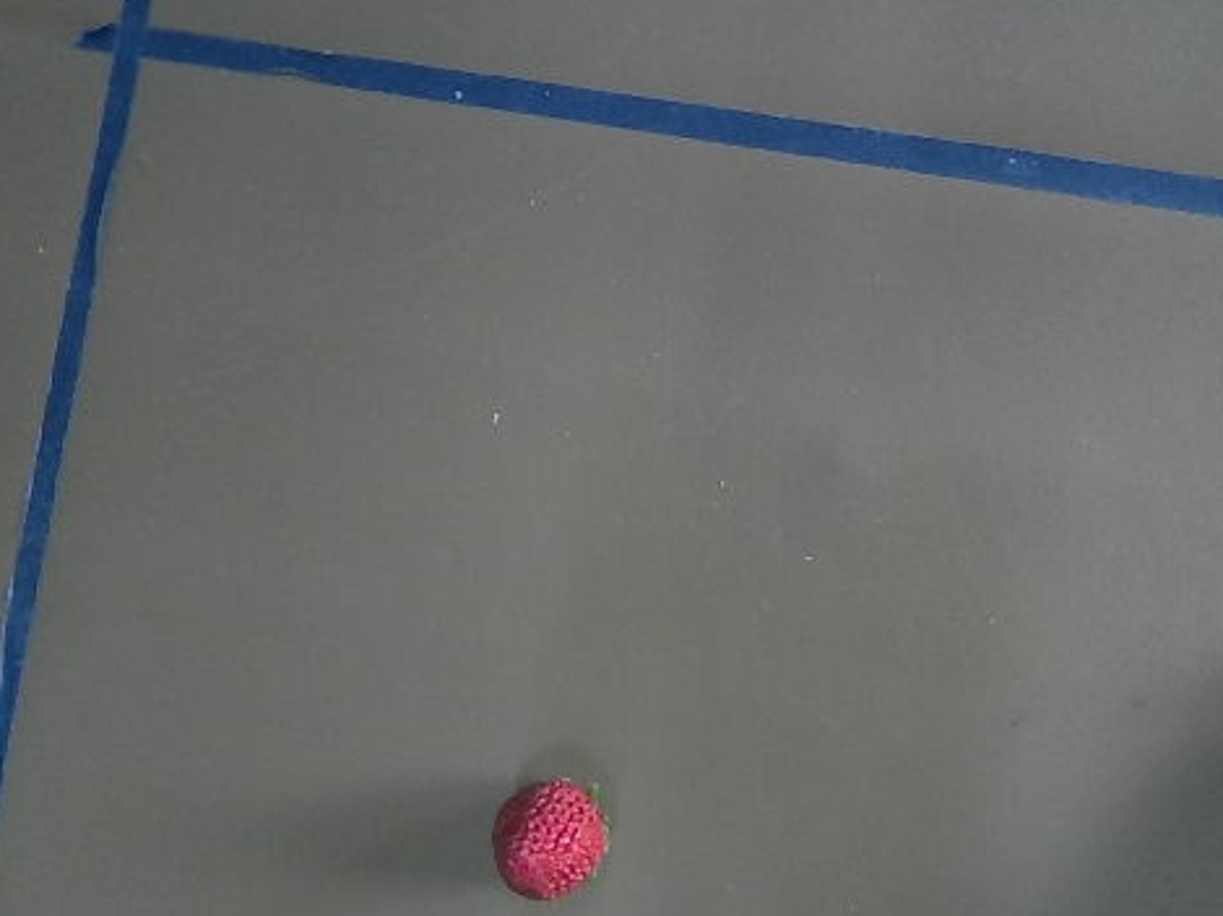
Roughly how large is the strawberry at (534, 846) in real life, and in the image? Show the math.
True size ~ 3.0 cm
Edge pixels: (498, 865), (600, 813)
Apparent size = sqrt((600 - 498)**2 + (865 - 813)**2) = 114 px
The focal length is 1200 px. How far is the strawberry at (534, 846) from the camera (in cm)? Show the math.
Depth = focal length * true size / apparent size = 1200 * 3.0 / 114 = 31.6 cm
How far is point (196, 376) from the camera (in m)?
0.372
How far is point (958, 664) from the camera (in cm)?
33.0
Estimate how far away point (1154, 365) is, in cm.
32.3
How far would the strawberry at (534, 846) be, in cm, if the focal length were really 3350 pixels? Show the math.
Depth = focal length * true size / apparent size = 3350 * 3.0 / 114 = 88.2 cm
